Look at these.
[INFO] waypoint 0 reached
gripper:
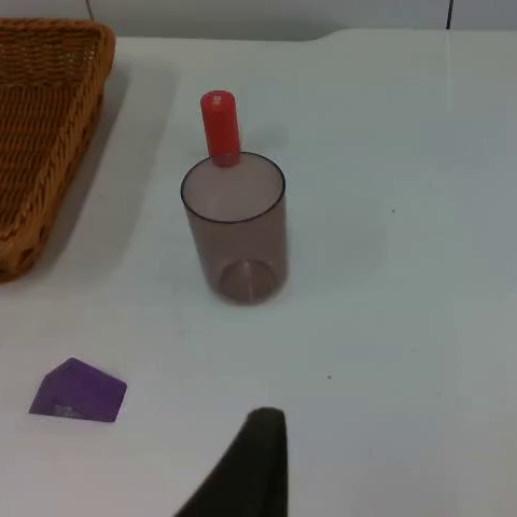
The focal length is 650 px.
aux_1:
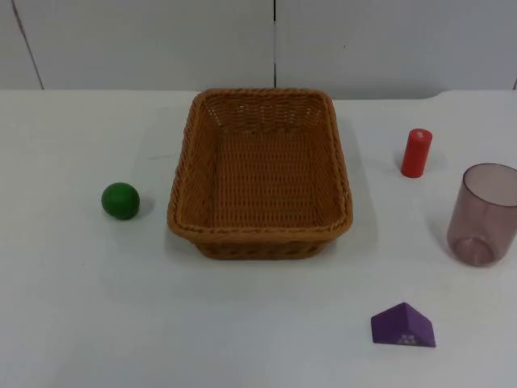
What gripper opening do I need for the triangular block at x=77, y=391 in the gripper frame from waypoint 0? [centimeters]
5.9 centimeters
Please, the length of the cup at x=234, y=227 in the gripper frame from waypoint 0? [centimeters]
10.1 centimeters
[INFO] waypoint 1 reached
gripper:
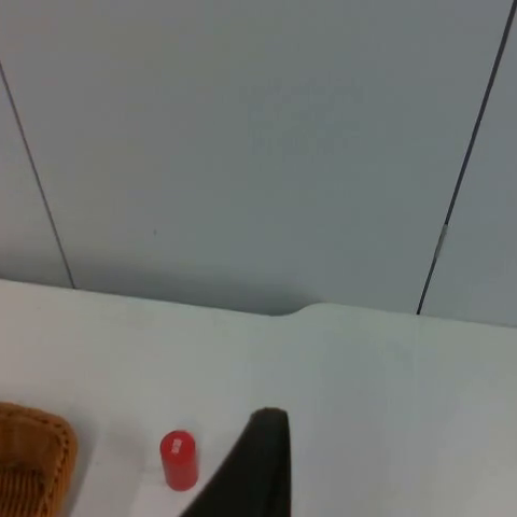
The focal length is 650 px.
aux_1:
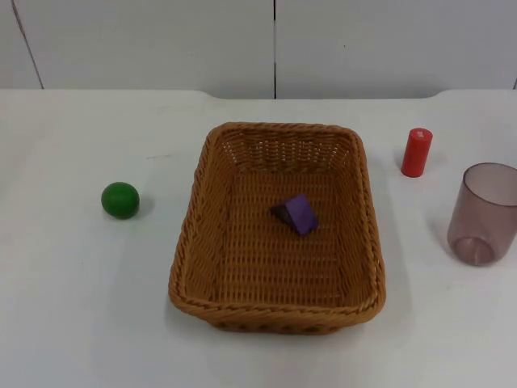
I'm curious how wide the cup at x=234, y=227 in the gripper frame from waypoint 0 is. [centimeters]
6.4 centimeters
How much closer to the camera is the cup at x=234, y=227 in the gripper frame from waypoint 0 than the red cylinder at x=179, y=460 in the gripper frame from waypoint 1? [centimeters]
12.9 centimeters
